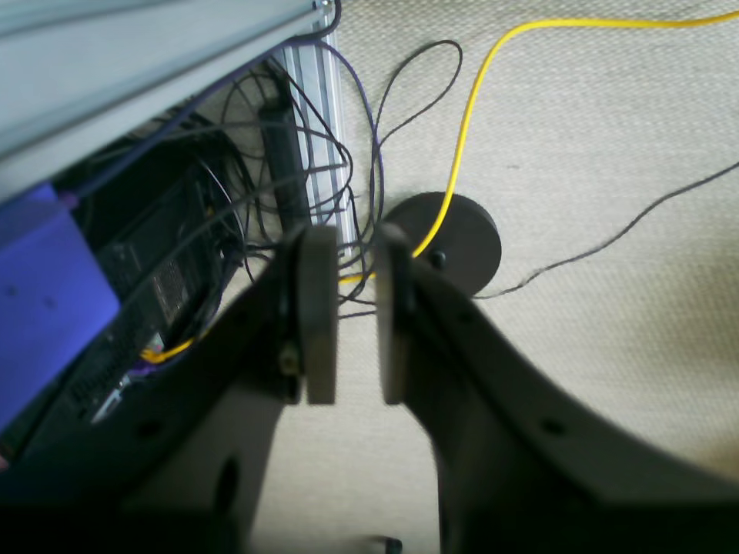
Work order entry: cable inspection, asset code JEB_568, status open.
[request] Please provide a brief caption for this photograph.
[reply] A gripper is positioned above a pale woven surface beside tangled wires, metal framing and electronic equipment.
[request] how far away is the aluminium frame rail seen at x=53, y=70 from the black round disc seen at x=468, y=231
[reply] ~0.637 m
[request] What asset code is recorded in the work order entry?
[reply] The recorded asset code is JEB_568.
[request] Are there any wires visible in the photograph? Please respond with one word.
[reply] Yes
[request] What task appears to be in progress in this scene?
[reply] The gripper appears to be reaching towards the cables and the dark round object, although the exact task is not clear.
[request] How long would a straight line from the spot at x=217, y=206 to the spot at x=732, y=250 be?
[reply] ~0.843 m
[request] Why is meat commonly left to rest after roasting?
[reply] Resting allows the juices to redistribute, so that less liquid is lost when the meat is carved.
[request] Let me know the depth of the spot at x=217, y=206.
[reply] ~0.664 m
